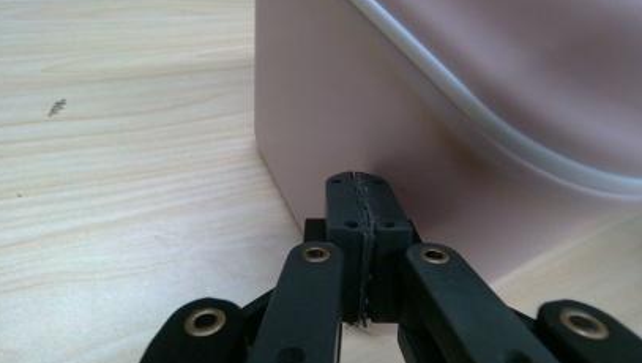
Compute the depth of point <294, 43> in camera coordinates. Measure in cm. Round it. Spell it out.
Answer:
Twelve centimetres
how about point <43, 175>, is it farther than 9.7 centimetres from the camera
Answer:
Yes
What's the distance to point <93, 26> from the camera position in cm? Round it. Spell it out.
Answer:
Twenty-seven centimetres
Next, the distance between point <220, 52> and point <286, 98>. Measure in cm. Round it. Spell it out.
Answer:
Fifteen centimetres
